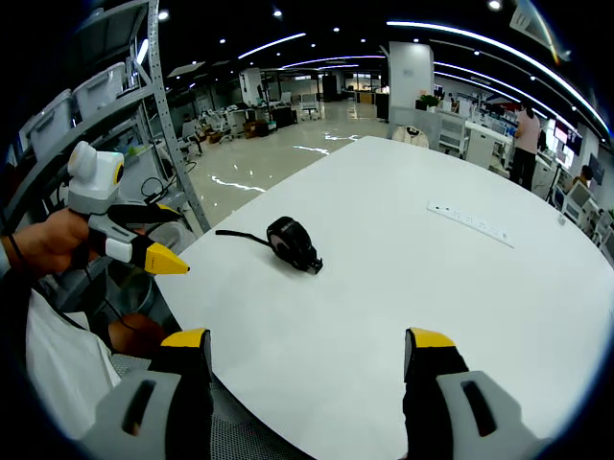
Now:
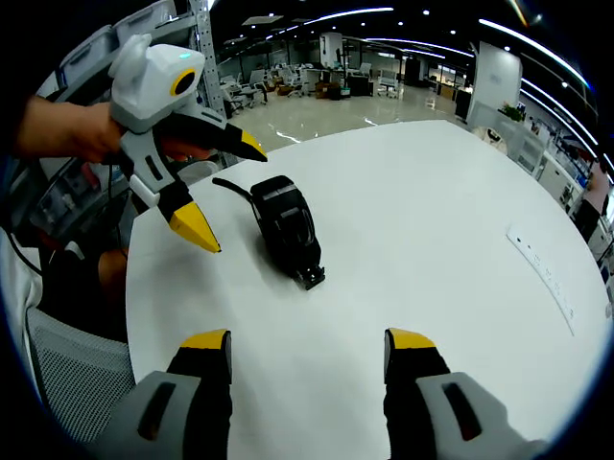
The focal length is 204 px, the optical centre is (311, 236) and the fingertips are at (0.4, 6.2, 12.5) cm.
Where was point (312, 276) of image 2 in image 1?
[316, 265]
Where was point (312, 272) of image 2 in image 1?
[315, 263]
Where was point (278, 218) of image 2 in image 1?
[294, 238]
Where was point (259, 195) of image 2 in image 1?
[278, 229]
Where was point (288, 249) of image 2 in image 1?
[301, 255]
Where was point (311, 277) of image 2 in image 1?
[316, 266]
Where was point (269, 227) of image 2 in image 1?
[289, 246]
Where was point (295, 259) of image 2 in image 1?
[303, 260]
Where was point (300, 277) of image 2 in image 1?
[310, 268]
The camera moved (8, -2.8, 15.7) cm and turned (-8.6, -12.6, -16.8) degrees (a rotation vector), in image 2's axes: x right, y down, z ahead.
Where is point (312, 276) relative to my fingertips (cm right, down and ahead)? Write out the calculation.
Match in image 1: (316, 265)
Lens distortion: small
Corrected for the turn = (316, 265) rotated by (8.6, 12.6, 16.8) degrees = (357, 242)
Disparity in x = 357 − 312 = 45 px
Pixels from centre = 357 − 311 = 46 px
Depth = (focal length × move right − pixels from centre × move ahead) / disparity = (204 × 8 − 46 × 15.7) / 45 = (1632 − 722.2) / 45 = 909.8 / 45 = 20.2 cm
Right of the camera = (x − centre x) × depth / focal length = (312 − 311) × 20.2 / 204 = 0.1 cm
Down from the camera = (y − centre y) × depth / focal length = (276 − 236) × 20.2 / 204 = 4.0 cm
From the fingertips = (right, down, depth) − fingertips = (0.1, 4.0, 20.2) − (0.4, 6.2, 12.5) = (-0.3, -2.2, 7.7) cm
Would closing now pinch that exact spot? no
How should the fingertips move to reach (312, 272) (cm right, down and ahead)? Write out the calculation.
Match in image 1: (315, 263)
Lens distortion: small
Corrected for the turn = (315, 263) rotated by (8.6, 12.6, 16.8) degrees = (356, 239)
Disparity in x = 356 − 312 = 44 px
Pixels from centre = 356 − 311 = 45 px
Depth = (focal length × move right − pixels from centre × move ahead) / disparity = (204 × 8 − 45 × 15.7) / 44 = (1632 − 706.5) / 44 = 925.5 / 44 = 21.0 cm
Right of the camera = (x − centre x) × depth / focal length = (312 − 311) × 21.0 / 204 = 0.1 cm
Down from the camera = (y − centre y) × depth / focal length = (272 − 236) × 21.0 / 204 = 3.7 cm
From the fingertips = (right, down, depth) − fingertips = (0.1, 3.7, 21.0) − (0.4, 6.2, 12.5) = (-0.3, -2.5, 8.5) cm
Would closing now pinch that exact spot? no
